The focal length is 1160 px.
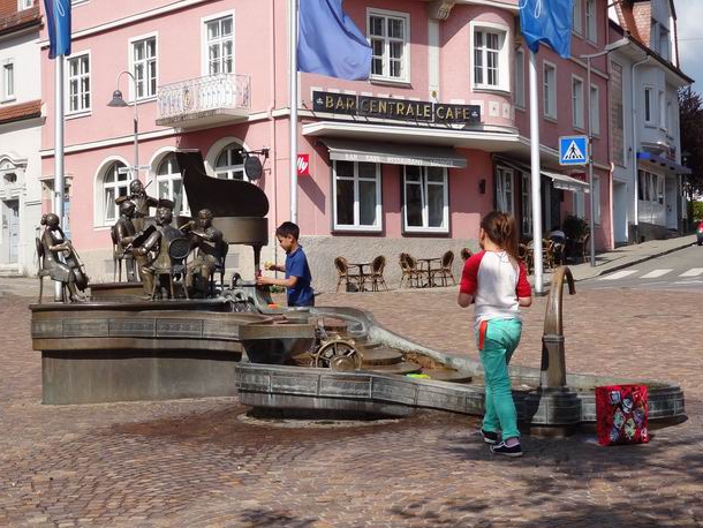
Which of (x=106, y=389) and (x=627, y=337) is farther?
(x=627, y=337)

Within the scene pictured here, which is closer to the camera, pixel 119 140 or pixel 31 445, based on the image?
pixel 31 445

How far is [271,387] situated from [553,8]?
15.9m

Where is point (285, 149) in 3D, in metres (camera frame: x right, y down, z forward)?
(-1.63, -2.82, 28.54)

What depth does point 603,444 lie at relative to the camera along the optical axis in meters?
7.57

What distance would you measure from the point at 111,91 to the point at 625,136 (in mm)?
21934

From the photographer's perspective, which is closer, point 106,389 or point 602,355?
point 106,389

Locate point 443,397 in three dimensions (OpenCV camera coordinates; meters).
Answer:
(0.69, 1.00, 8.70)

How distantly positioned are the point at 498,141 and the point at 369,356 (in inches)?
854

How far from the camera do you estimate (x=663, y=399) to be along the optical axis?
326 inches

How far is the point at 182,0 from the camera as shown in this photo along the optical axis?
31.1 meters

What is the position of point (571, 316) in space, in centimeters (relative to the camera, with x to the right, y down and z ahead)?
(345, 83, 1826)

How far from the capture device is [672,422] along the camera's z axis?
8371 mm

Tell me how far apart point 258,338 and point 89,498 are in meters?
3.29

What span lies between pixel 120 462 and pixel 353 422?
6.58 feet

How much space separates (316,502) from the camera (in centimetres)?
628

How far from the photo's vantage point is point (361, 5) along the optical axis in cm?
2980

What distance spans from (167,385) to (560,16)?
14738 millimetres

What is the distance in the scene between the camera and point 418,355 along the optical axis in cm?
1084

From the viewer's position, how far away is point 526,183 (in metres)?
35.8

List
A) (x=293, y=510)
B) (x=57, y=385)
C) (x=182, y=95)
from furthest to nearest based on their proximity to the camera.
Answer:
(x=182, y=95), (x=57, y=385), (x=293, y=510)

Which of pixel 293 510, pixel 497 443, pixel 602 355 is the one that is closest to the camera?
pixel 293 510

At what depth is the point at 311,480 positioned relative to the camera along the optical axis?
6842 millimetres
